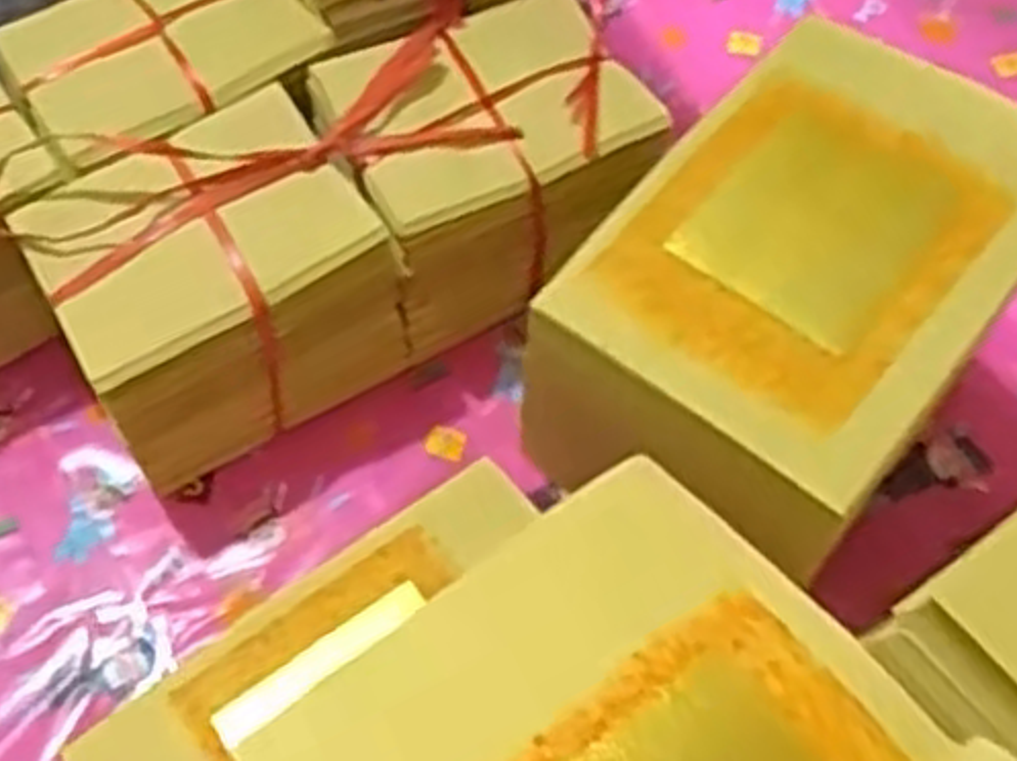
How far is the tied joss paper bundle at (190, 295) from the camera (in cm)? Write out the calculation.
Opposite edges: (78, 365), (379, 215)
True span ~ 18.5 cm
Span in pixels = sqrt((379 - 78)**2 + (365 - 215)**2) = 336 px
Focal length ~ 1300 px
Depth = focal length * true span / span in pixels = 1300 * 18.5 / 336 = 71.6 cm
